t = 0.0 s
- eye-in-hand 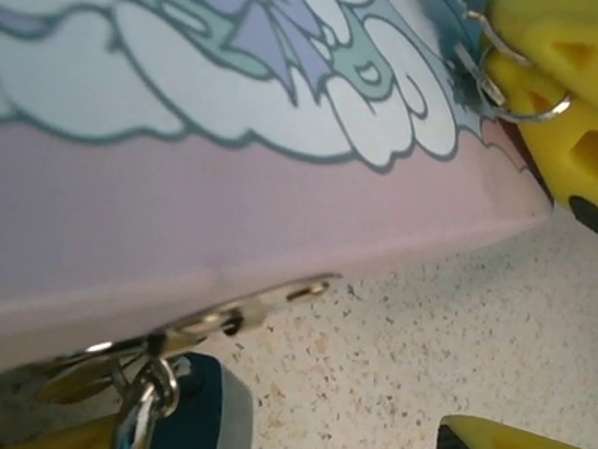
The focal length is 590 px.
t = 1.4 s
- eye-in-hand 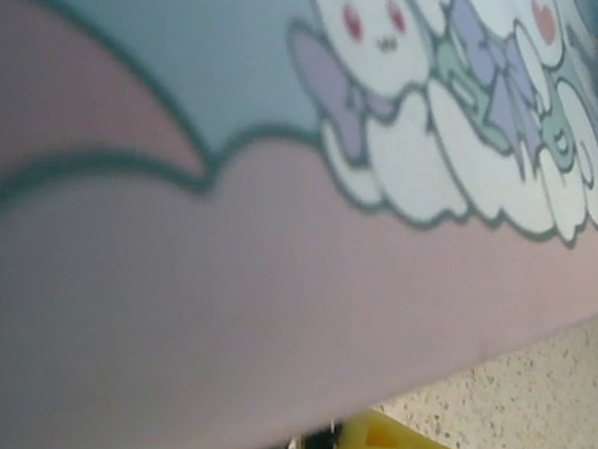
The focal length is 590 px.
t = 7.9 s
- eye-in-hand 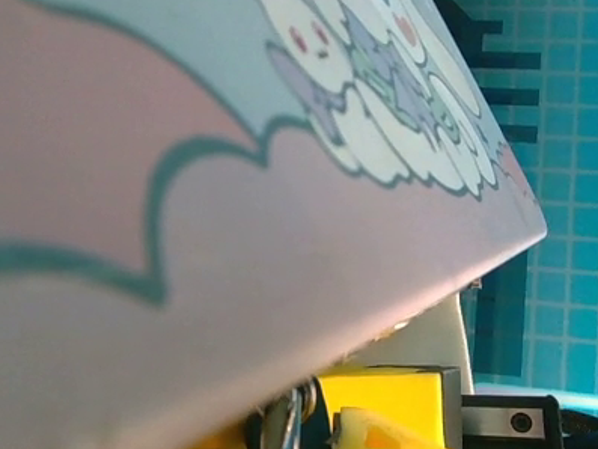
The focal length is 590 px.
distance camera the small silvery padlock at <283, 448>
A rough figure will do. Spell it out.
sixty-nine millimetres
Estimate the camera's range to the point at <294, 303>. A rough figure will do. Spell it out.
sixty-one millimetres
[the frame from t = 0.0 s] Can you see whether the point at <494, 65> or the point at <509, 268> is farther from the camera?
the point at <509, 268>
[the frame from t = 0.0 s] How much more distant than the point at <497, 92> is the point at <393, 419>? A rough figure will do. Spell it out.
eighty millimetres
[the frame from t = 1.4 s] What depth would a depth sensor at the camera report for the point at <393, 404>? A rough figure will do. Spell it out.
one hundred sixty-seven millimetres
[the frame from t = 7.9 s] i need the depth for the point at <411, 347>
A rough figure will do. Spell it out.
one hundred ninety-three millimetres
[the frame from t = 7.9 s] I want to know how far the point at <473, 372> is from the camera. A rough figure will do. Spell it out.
six hundred fifty-eight millimetres
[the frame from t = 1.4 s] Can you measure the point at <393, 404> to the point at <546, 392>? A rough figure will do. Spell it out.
one hundred thirty millimetres
